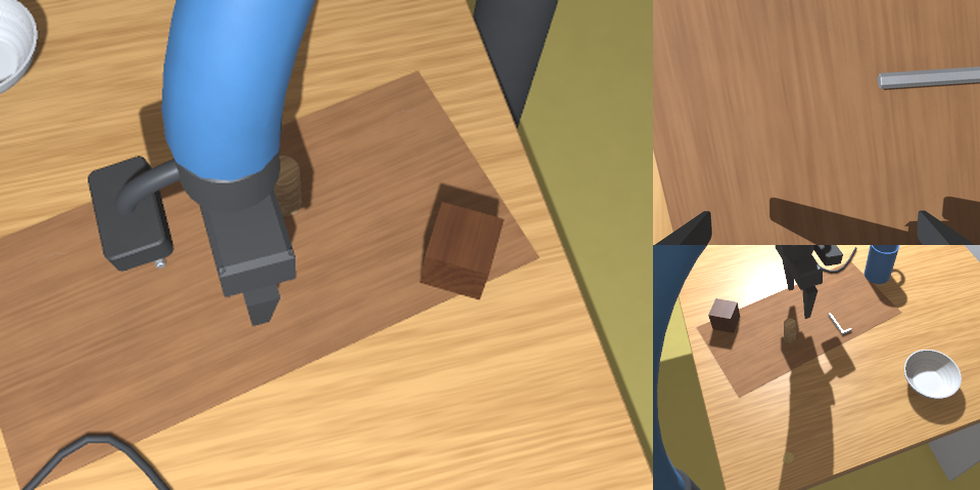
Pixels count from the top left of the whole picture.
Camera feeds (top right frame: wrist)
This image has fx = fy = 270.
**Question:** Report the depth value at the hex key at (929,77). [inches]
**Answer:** 5.6in

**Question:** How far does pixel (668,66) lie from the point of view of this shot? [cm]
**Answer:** 14.5cm

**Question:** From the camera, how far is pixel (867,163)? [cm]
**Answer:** 15.5cm

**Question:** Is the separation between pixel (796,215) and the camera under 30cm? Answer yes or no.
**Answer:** yes

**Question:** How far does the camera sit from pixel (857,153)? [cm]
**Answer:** 15.4cm

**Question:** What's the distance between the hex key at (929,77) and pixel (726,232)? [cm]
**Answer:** 14.4cm

